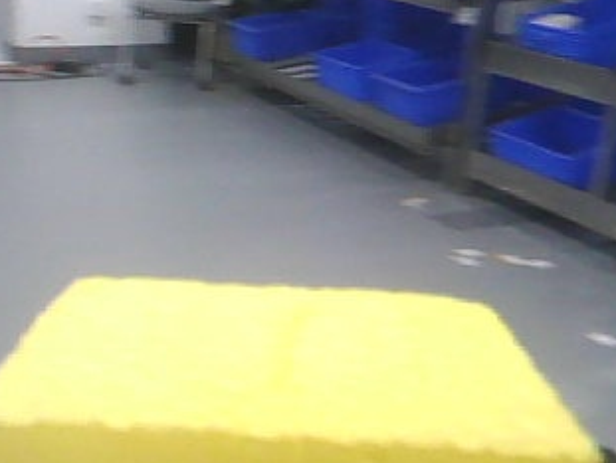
Do you have the yellow foam block in sight? Answer yes or no.
Answer: Yes
